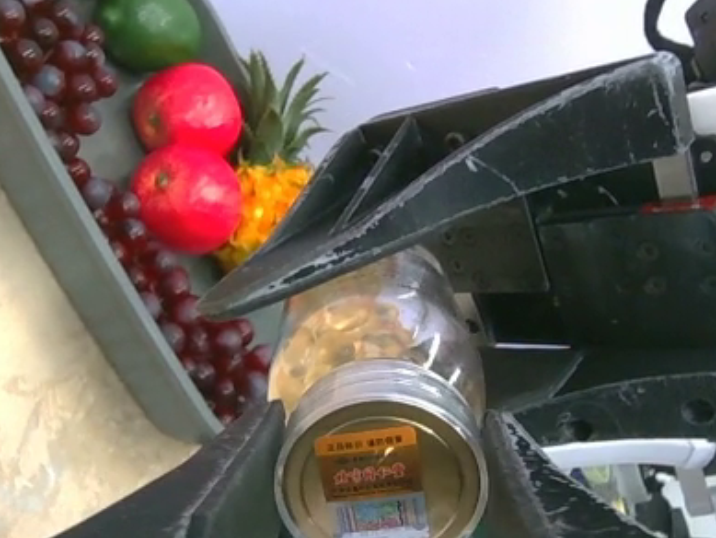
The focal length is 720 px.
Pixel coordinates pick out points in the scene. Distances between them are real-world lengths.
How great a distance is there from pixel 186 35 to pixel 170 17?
0.018 meters

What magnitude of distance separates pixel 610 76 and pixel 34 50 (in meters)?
0.384

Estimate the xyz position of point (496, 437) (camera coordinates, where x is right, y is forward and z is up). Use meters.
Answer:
(0.024, 0.122, -0.029)

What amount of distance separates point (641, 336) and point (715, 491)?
780mm

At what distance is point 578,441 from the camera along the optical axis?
193mm

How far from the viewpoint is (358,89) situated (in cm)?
70.4

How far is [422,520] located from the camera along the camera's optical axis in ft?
0.432

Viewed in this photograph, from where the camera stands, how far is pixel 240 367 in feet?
1.655

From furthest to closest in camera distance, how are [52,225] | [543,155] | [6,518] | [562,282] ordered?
1. [52,225]
2. [6,518]
3. [562,282]
4. [543,155]

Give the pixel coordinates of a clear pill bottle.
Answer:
(378, 452)

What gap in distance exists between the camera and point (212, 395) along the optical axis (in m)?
0.497

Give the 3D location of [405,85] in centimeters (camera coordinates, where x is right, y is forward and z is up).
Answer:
(4.7, 69.0, 17.4)

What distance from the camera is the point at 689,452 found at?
1.525 ft

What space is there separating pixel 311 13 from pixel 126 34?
0.195 m

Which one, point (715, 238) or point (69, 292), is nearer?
point (715, 238)

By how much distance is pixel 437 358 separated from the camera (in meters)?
0.149

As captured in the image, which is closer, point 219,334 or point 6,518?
point 6,518

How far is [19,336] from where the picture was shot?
43.5 centimetres
